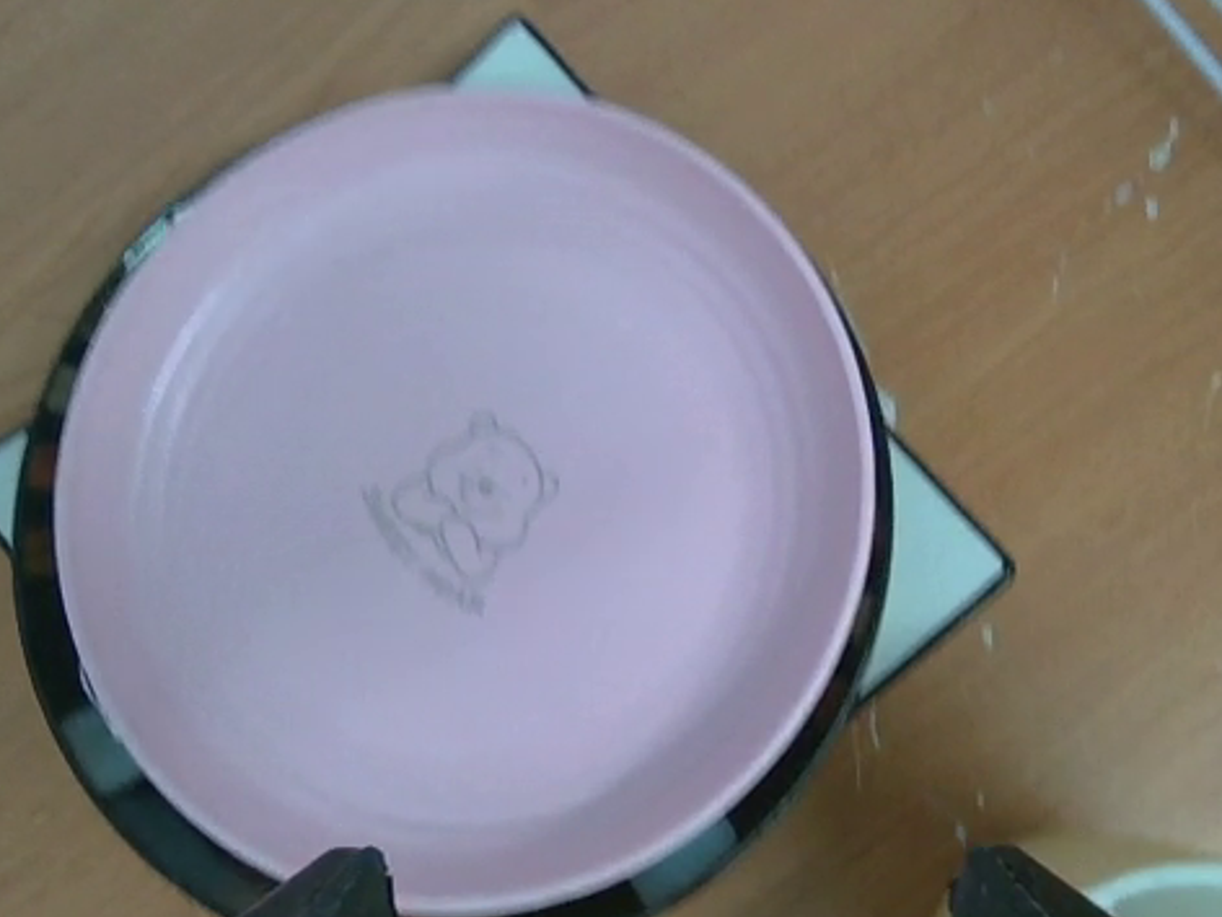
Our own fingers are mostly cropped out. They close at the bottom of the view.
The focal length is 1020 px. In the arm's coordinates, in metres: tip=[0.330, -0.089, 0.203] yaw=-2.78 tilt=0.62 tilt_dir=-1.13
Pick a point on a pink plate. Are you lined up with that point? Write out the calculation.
Pink plate: at (464, 498)
Where the gripper would land if lowered straight down: (704, 808)
Error right in the image ≈ -0.062 m
Error up in the image ≈ 0.077 m
Image right, in the arm's axes = (cos(yaw), sin(yaw)) = (cos(-2.78), sin(-2.78)) = (-0.935, -0.354)
Image up, in the arm's axes = (-sin(yaw), cos(yaw)) = (0.354, -0.935)
Move = error right · image right + error up · image up = -0.062 · (-0.935, -0.354) + 0.077 · (0.354, -0.935) = (0.085, -0.050) m
New position = tip + move = (0.330, -0.089) + (0.085, -0.050) = (0.415, -0.139) m
Distance to move = √(0.085² + (-0.050)²) = 0.099 m
Lined up (within 0.02 m)? 0.099 ≥ 0.02, so no
